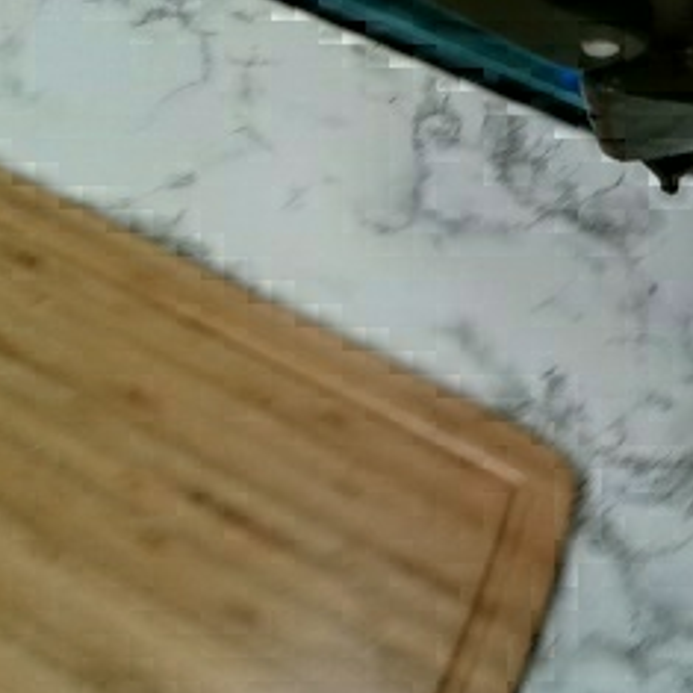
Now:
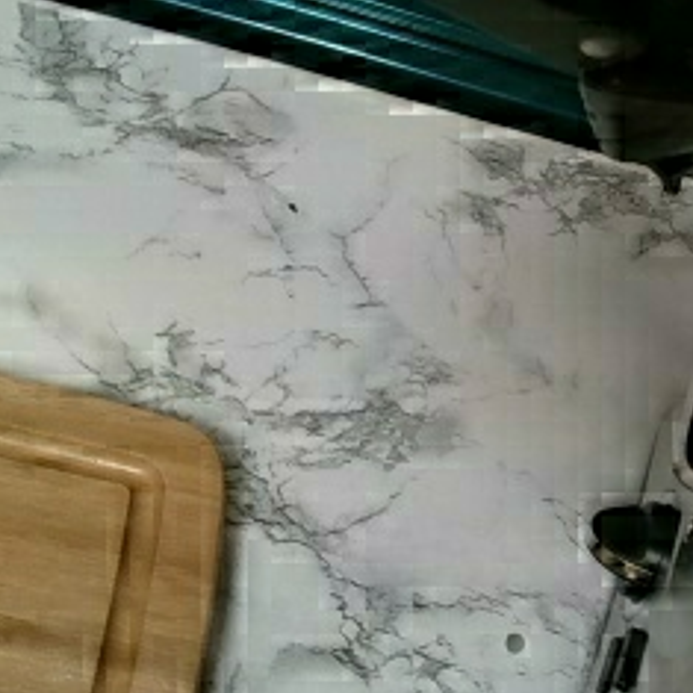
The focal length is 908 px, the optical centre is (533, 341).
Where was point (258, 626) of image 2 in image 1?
[575, 610]
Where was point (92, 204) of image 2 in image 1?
[511, 267]
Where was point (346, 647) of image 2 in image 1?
[634, 648]
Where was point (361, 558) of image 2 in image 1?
[655, 582]
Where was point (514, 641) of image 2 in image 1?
out of view
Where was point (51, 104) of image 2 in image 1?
[496, 185]
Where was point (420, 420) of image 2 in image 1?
out of view
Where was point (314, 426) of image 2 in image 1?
[638, 469]
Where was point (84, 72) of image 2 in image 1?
[521, 161]
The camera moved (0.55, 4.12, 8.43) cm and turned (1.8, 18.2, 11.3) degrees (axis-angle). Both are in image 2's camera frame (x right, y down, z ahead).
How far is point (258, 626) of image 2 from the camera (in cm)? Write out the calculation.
In image 1: (575, 610)
Lens distortion: small
With the camera's turn undone = (575, 610) rotated by (-1.8, -18.2, -11.3) degrees = (339, 664)
Disparity in x = 339 - 258 = 81 px
Pixels from centre = 339 - 533 = -194 px
Depth = (focal length * move right - pixels from centre * move ahead) / disparity = (908 * 0.55 - (-194) * 8.43) / 81 = (499.4 - (-1635.42)) / 81 = 2134.82 / 81 = 26.4 cm
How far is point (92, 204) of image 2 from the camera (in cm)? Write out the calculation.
In image 1: (511, 267)
Lens distortion: small
With the camera's turn undone = (511, 267) rotated by (-1.8, -18.2, -11.3) degrees = (200, 328)
Disparity in y = 328 - 204 = 124 px
Pixels from centre = 328 - 341 = -13 px
Depth = (focal length * move down - pixels from centre * move ahead) / disparity = (908 * 4.12 - (-13) * 8.43) / 124 = (3740.96 - (-109.59)) / 124 = 3850.55 / 124 = 31.1 cm
